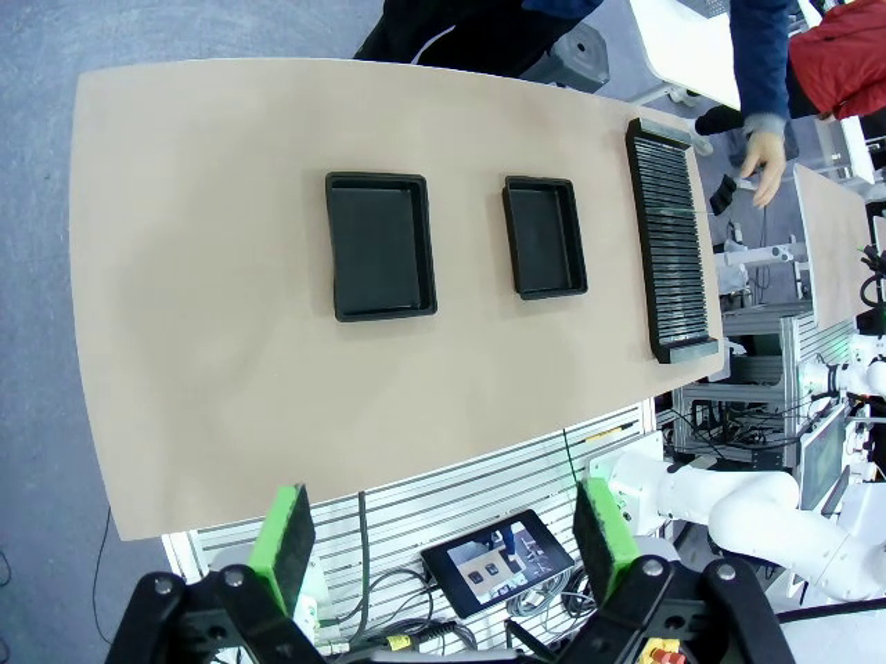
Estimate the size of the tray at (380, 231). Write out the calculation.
Physical size ~ 19.2 cm
Edge pixels: (375, 172), (386, 319)
Size in the image = sqrt((386 - 375)**2 + (319 - 172)**2) = 147 px
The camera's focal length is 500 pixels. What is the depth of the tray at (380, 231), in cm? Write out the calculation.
Distance from the camera = focal length * physical size / size in the image = 500 * 19.2 / 147 = 65.3 cm
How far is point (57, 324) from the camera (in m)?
1.108
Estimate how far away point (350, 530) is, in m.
0.764
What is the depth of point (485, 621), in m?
0.889
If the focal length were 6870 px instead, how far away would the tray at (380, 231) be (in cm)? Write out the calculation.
Distance from the camera = focal length * physical size / size in the image = 6870 * 19.2 / 147 = 897.3 cm
